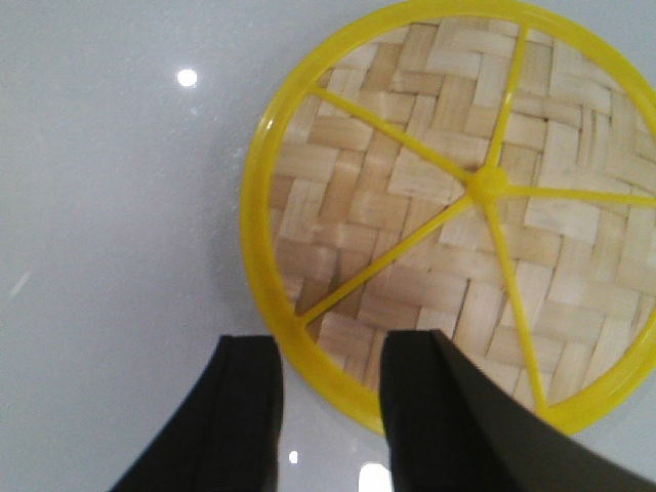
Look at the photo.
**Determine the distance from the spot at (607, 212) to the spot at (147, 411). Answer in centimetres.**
The estimated distance from the spot at (147, 411) to the spot at (607, 212) is 23.0 centimetres.

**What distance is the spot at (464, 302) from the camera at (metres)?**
From where the picture was taken, the spot at (464, 302) is about 0.217 metres away.

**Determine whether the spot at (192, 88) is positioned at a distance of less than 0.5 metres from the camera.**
Yes

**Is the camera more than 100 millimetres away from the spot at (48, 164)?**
Yes

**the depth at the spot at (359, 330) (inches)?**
In this image, the depth of the spot at (359, 330) is roughly 8.7 inches.

